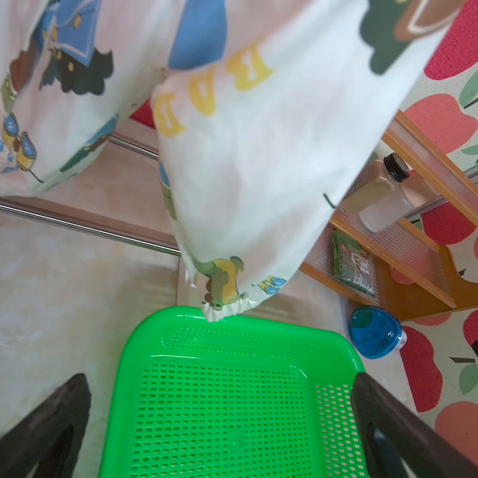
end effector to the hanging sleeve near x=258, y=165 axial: 3 centimetres
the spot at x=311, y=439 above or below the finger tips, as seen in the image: below
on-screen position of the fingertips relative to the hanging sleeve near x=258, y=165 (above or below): below
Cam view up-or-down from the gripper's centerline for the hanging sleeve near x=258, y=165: up
